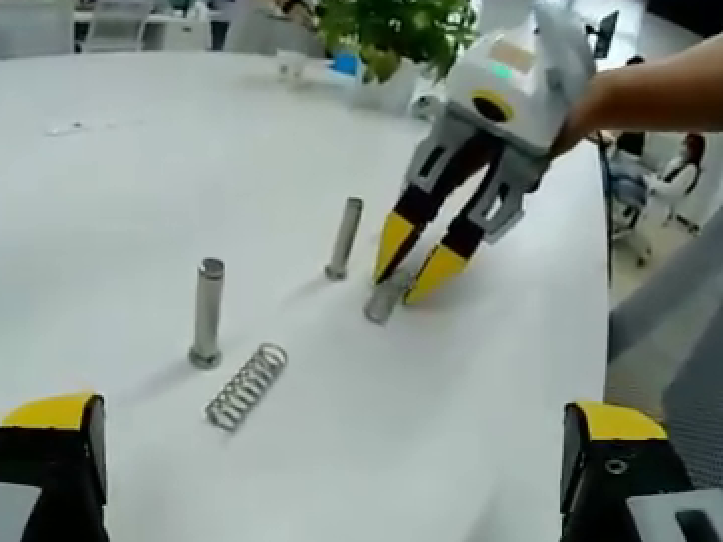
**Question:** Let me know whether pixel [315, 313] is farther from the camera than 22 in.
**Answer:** No

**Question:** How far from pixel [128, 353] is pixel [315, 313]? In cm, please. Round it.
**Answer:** ~11 cm

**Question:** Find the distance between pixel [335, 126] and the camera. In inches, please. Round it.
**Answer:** Somewhere near 26 in.

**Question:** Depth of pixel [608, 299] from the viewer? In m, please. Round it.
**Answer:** Roughly 0.37 m.

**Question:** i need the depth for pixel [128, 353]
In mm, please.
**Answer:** Depth: 187 mm.

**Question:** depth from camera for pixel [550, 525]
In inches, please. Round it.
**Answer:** It's roughly 6 in from the lens.

